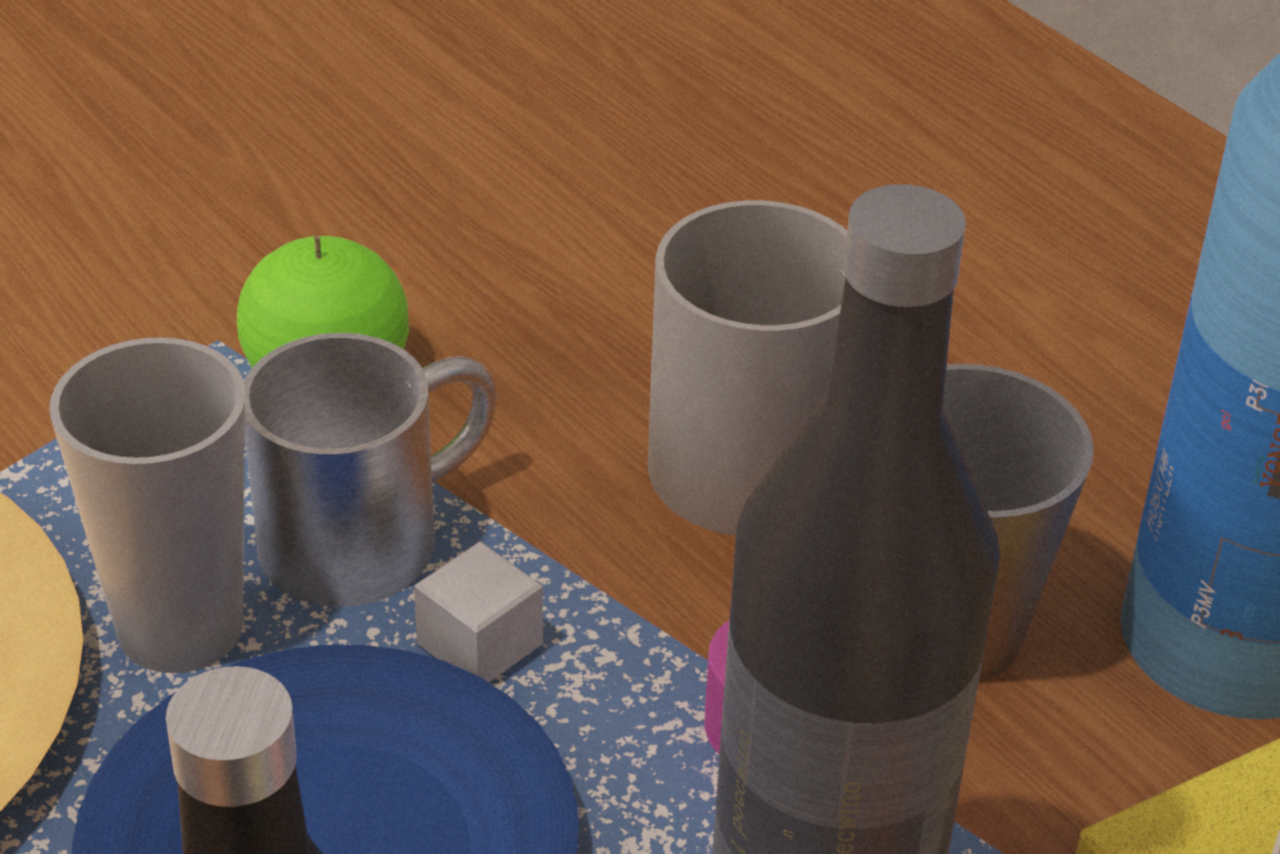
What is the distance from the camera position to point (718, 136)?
46.39 inches

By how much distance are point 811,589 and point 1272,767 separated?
10.15 inches

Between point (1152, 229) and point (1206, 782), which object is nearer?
point (1206, 782)

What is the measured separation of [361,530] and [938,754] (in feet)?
0.909

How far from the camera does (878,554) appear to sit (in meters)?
0.665

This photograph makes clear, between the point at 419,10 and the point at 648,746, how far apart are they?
51.1 cm

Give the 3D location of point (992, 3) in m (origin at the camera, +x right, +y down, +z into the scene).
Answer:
(0.185, -0.222, 1.276)

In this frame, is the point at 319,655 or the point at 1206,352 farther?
the point at 319,655

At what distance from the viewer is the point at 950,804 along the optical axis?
748 millimetres

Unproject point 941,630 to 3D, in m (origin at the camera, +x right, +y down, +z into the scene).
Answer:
(0.084, 0.057, 0.678)

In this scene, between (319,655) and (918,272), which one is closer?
(918,272)

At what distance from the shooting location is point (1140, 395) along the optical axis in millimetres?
1041

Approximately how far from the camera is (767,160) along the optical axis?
45.84 inches

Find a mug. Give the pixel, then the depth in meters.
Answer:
[360,493], 0.897 meters

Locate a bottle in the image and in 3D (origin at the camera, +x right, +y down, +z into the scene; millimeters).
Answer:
[862, 575], at (61, 41, 668)

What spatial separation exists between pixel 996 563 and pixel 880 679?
4.7 centimetres

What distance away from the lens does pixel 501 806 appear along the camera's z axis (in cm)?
85.0

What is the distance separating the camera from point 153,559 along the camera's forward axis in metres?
0.859

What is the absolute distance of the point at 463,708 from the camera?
878mm
